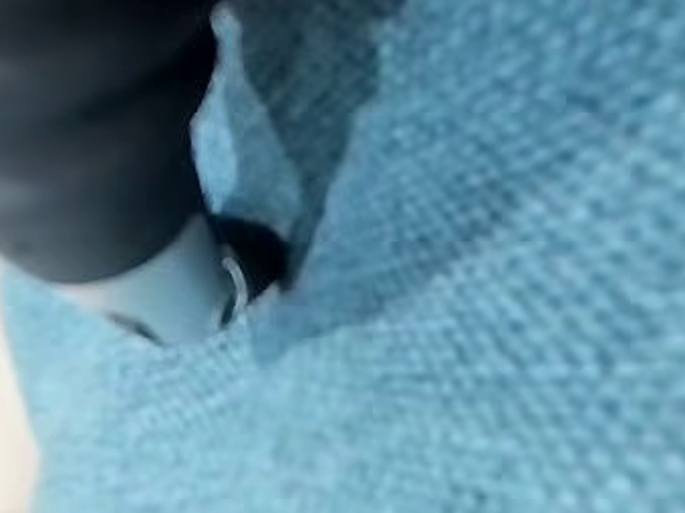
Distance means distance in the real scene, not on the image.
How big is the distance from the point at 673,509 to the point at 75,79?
0.281 ft

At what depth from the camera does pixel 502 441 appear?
9.9cm

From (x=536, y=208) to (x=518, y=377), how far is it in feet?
0.08

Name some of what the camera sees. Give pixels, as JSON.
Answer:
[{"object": "cloth", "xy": [637, 328]}]

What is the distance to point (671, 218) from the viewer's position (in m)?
0.07

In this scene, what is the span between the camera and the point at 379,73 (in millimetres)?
97

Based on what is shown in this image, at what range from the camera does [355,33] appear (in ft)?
0.32

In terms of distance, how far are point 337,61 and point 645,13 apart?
0.04m

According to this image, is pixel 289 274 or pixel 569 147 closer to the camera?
pixel 569 147

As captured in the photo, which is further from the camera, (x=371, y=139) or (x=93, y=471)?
(x=93, y=471)

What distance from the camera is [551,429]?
0.277 feet

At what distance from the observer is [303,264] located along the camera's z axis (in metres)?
0.11

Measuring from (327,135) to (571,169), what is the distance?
0.04 m

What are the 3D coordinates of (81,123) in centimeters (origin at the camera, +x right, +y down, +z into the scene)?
(-3.4, -1.7, 8.3)

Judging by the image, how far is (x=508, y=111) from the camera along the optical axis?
0.09 metres

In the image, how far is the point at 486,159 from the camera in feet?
0.29

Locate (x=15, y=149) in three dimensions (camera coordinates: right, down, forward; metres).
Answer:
(-0.043, -0.014, 0.083)
